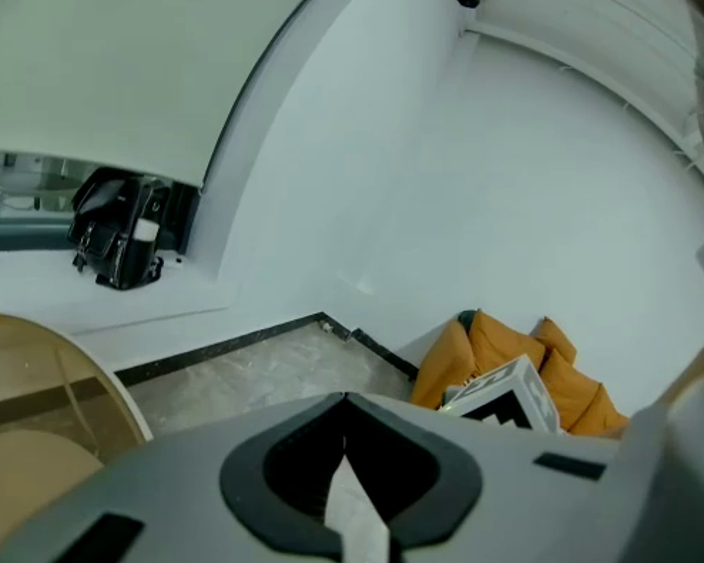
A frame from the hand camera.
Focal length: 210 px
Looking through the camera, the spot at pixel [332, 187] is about 94 centimetres away.
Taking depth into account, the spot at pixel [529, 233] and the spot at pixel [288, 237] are 141 centimetres apart.
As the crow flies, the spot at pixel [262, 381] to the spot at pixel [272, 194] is 78 centimetres.
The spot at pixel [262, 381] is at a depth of 86 centimetres.
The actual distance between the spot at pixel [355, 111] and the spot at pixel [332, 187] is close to 34 centimetres.
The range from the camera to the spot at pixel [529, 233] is 113 centimetres.
